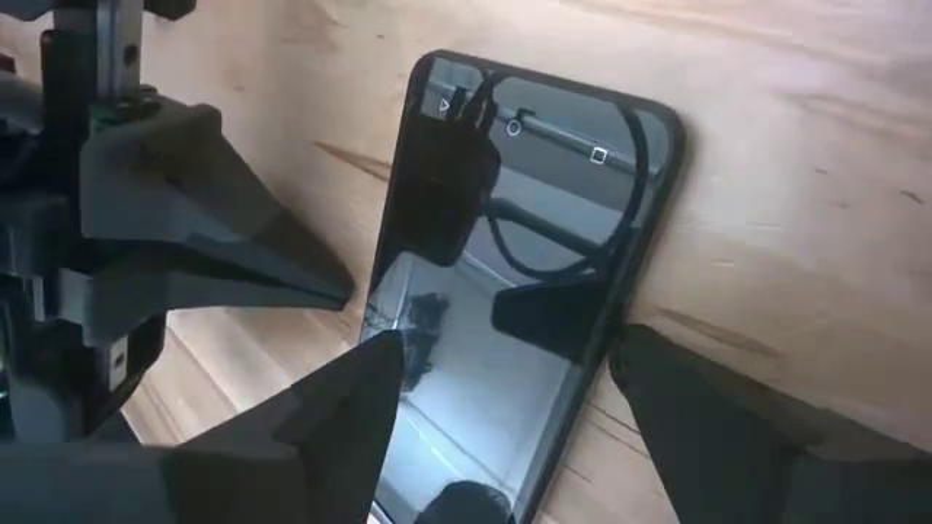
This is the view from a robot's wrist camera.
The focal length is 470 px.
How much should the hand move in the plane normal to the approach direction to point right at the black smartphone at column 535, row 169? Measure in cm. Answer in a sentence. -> To line the gripper up with the black smartphone at column 535, row 169 in its own frame, it should move 0.5 centimetres right and 3.8 centimetres up.
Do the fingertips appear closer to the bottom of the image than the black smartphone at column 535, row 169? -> Yes.
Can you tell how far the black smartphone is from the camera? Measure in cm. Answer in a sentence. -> From the lens, the black smartphone is about 10.8 centimetres away.
